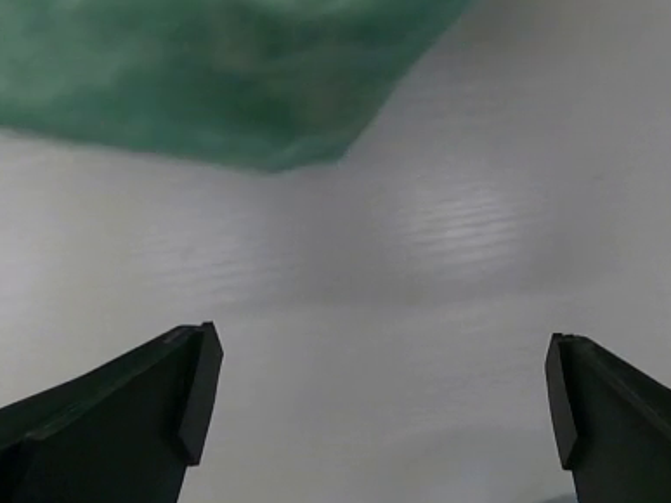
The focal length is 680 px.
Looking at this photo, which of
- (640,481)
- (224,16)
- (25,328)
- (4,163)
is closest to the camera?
(640,481)

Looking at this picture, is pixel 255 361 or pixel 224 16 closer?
pixel 224 16

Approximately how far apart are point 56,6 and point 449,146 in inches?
4.38

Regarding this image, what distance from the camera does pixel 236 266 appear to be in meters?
0.212

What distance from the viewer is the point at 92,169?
19.3 cm

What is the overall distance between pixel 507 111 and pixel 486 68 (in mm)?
15

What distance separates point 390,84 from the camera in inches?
7.07

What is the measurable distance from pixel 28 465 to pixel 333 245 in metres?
0.137

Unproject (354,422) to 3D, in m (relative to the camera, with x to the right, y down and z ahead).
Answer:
(0.007, 0.062, 0.248)

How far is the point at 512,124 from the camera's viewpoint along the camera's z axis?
208 millimetres

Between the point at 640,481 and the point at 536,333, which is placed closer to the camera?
the point at 640,481

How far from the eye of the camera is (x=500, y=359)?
0.247 meters

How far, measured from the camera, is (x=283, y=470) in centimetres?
25.7

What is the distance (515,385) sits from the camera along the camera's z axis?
25.6 cm

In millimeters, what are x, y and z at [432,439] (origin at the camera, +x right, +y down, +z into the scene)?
(38, 74, 263)

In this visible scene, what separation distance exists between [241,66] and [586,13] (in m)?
0.103

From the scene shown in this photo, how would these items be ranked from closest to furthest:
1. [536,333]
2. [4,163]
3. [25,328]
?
[4,163]
[25,328]
[536,333]

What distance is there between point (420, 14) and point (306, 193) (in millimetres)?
67

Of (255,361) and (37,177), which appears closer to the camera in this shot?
(37,177)

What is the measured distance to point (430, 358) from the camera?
0.786 feet

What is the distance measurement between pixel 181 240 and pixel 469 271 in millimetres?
93

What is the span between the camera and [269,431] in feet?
0.805

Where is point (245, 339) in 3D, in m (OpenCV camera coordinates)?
(-0.029, 0.028, 0.224)
